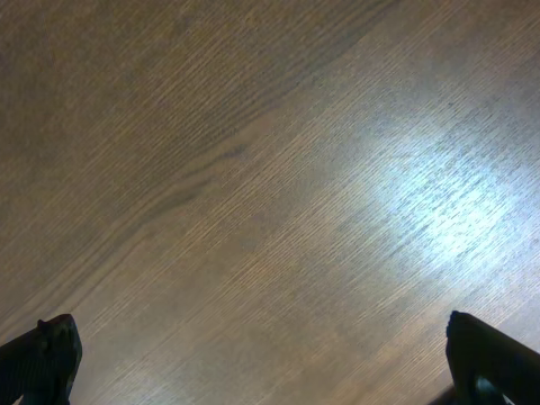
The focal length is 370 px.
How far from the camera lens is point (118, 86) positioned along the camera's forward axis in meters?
0.248

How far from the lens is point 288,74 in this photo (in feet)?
0.867

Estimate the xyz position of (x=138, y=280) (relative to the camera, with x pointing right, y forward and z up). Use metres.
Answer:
(-0.105, 0.286, -0.062)

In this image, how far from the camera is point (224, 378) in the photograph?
32.3 cm

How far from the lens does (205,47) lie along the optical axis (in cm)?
25.1

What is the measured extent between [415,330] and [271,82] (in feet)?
0.838

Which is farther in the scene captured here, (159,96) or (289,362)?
(289,362)

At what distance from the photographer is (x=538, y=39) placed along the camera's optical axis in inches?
11.29

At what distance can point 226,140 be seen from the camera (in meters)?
0.269

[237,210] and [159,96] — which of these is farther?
[237,210]

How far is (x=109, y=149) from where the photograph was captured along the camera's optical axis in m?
0.257

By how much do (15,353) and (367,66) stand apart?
26.9cm

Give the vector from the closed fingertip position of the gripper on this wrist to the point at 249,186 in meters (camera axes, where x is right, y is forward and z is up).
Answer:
(-0.012, 0.186, 0.047)

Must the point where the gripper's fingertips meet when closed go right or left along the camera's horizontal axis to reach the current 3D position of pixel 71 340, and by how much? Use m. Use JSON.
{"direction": "left", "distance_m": 0.046}

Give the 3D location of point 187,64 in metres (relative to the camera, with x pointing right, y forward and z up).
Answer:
(-0.058, 0.252, 0.096)

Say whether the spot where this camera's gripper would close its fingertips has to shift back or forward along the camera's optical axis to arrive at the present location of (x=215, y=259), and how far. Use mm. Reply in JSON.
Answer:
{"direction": "forward", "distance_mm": 197}

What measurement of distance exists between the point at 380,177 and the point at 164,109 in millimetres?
174

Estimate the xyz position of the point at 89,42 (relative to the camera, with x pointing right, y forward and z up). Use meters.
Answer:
(-0.121, 0.238, 0.108)

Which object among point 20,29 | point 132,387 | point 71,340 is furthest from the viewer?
point 132,387

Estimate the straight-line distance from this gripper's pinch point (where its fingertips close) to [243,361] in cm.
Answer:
25.1

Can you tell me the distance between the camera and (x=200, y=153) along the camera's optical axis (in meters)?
0.269

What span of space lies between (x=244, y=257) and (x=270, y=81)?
13.7 centimetres

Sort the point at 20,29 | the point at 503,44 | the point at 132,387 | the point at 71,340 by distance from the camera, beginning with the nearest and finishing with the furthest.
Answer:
the point at 71,340 → the point at 20,29 → the point at 503,44 → the point at 132,387

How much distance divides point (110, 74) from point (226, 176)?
0.107m

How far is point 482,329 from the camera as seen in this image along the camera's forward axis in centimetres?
8.4

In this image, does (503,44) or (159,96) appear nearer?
(159,96)

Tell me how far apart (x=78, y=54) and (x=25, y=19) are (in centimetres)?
3.7
